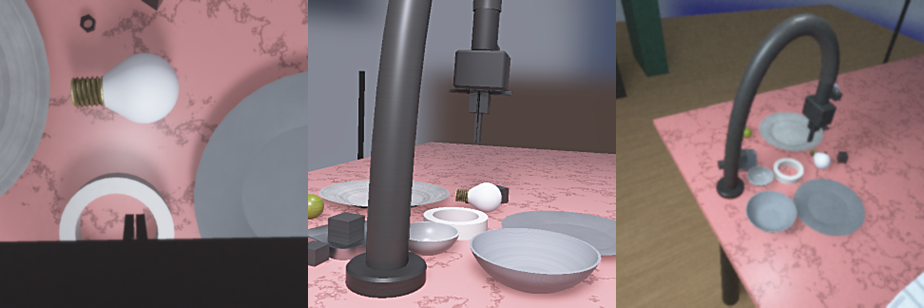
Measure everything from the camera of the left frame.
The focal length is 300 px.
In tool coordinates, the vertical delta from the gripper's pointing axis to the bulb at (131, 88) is 3.2 inches up.
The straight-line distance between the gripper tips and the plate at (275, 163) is 7.5 inches.
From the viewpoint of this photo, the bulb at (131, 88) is 8.9 inches away.
